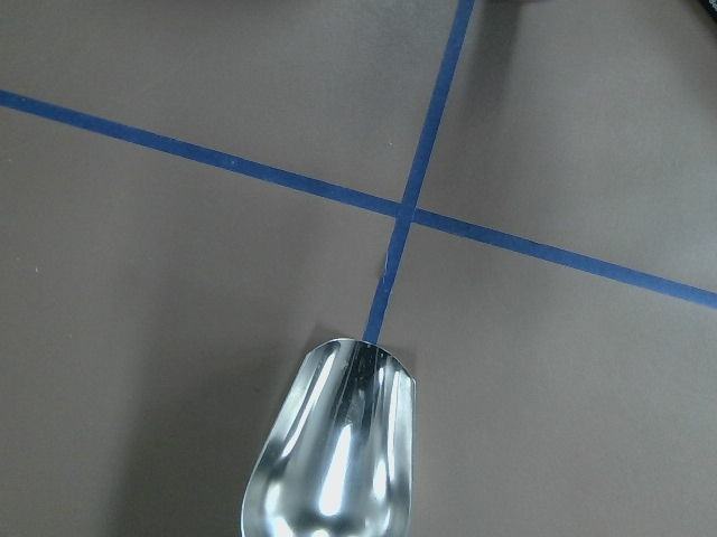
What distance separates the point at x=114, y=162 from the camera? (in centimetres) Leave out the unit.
33.4
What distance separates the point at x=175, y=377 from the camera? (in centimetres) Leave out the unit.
33.3
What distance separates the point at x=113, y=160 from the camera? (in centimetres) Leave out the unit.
33.4
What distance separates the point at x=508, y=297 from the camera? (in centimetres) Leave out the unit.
34.2
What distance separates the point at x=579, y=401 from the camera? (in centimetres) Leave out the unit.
34.2
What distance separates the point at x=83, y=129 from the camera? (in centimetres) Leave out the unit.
33.4
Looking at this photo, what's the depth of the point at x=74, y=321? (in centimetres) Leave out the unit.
33.1
